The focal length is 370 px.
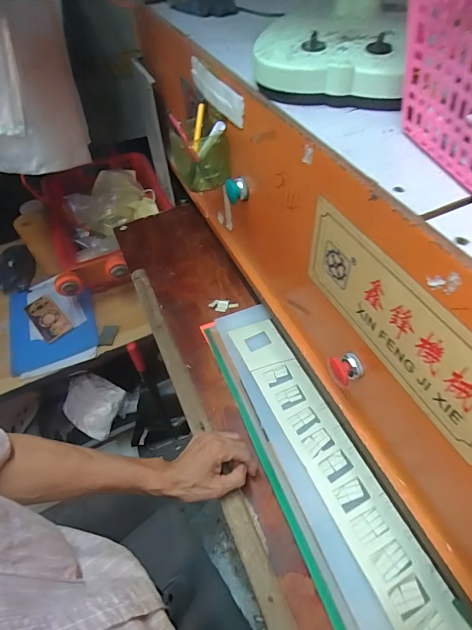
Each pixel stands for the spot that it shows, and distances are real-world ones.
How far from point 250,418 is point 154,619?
0.31 meters

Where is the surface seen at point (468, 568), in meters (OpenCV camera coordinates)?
(0.240, 0.261, 0.386)

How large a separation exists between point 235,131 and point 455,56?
33.6 centimetres

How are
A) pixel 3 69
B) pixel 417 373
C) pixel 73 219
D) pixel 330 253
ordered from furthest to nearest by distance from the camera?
pixel 73 219, pixel 3 69, pixel 330 253, pixel 417 373

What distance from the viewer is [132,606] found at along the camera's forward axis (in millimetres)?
314

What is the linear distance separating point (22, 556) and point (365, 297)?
1.221 feet

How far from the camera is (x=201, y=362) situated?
0.71 metres

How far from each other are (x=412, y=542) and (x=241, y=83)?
2.050 feet

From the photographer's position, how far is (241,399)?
0.63m

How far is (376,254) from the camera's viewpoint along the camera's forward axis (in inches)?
13.67

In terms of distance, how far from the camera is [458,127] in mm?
307

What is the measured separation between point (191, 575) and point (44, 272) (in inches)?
44.60

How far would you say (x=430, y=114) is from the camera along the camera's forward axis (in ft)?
1.10

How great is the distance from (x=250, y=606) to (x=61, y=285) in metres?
1.18

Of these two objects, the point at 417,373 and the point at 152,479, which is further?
the point at 152,479

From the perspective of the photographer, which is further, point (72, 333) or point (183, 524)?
point (183, 524)

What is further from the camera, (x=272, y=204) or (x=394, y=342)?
(x=272, y=204)

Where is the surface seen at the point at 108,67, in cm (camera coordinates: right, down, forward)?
(-41.1, -79.5, 119.6)

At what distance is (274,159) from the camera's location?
1.574 ft

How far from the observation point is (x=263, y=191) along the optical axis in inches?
21.51

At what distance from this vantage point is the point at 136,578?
0.36 m

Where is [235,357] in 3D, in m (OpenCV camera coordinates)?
(-0.002, 0.075, 0.661)

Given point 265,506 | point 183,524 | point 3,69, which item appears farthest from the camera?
point 183,524
